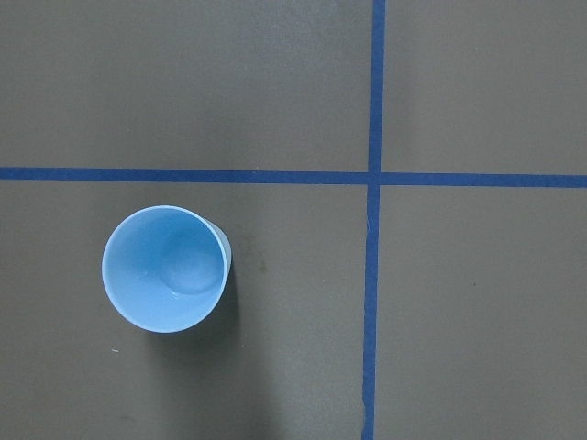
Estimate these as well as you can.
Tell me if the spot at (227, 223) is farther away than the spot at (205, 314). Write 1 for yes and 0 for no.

1

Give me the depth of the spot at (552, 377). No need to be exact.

34 centimetres

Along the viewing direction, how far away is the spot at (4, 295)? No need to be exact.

34 centimetres

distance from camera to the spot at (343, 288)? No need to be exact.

34 centimetres

